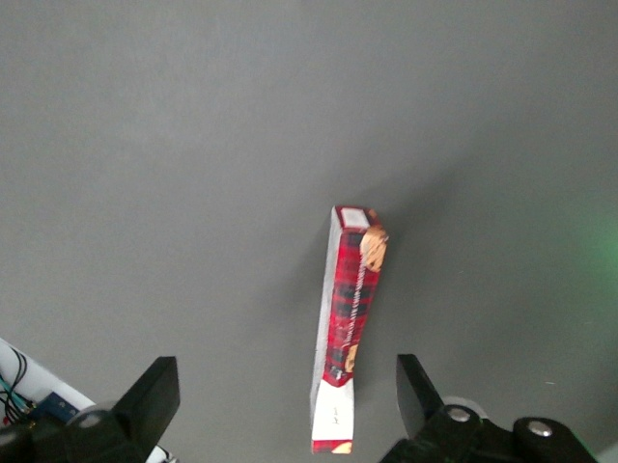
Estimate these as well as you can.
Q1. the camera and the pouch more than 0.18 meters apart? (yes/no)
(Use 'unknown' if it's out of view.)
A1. unknown

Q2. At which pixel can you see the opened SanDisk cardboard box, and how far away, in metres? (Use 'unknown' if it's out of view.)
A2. unknown

